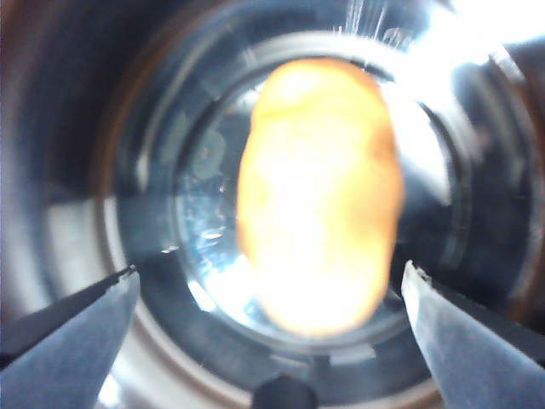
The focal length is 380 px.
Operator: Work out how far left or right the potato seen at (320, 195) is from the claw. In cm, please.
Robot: right 1.2 cm
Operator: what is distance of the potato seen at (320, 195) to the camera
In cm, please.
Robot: 11.2 cm
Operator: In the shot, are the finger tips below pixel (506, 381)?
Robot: no
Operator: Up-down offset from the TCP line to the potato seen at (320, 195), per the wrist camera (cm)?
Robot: up 3.4 cm
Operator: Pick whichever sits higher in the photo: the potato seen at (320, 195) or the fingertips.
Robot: the potato seen at (320, 195)
